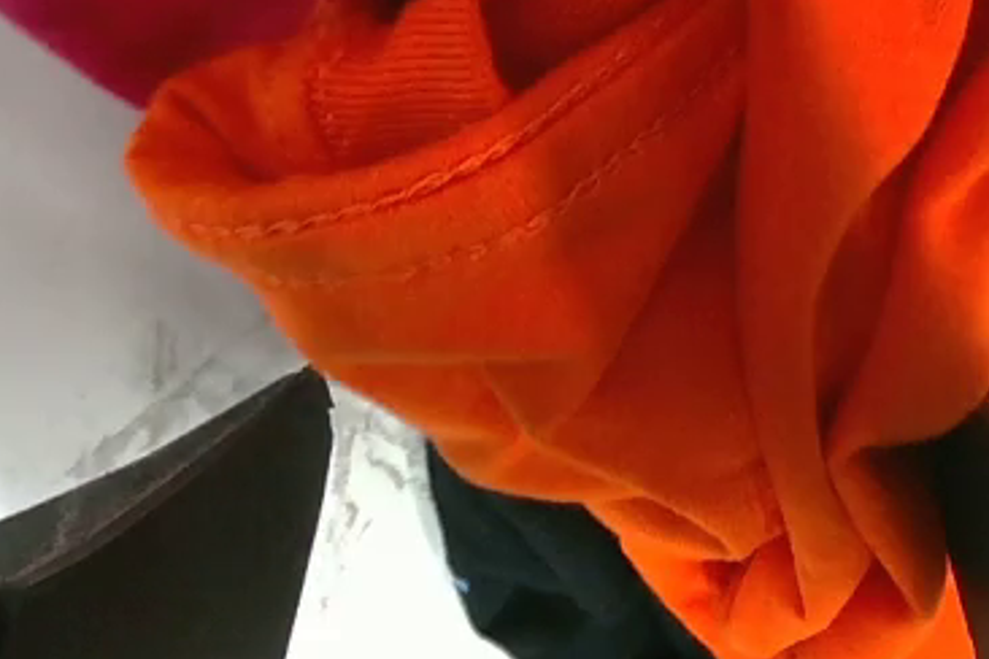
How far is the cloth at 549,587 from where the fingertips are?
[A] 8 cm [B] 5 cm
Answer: [B]
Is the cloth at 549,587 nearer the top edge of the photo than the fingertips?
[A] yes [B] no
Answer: [B]
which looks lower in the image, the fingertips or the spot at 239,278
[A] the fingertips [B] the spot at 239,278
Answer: [A]
